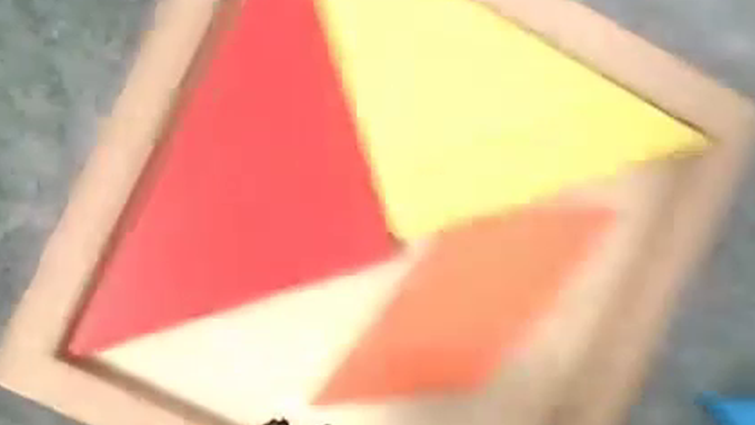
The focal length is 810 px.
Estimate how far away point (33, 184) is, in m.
0.168
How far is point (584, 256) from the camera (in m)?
0.172
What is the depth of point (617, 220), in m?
0.172
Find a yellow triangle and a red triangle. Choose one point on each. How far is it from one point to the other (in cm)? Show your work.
Yellow triangle: pixel (482, 119), depth ≈ 16.6 cm
Red triangle: pixel (262, 206), depth ≈ 16.3 cm
Difference across the image ≈ 4.8 cm
Depth difference = 16.6 - 16.3 = 0.3 cm
Total distance = √(difference across the image² + depth difference²) = √(4.8² + 0.3²) = 4.8 cm
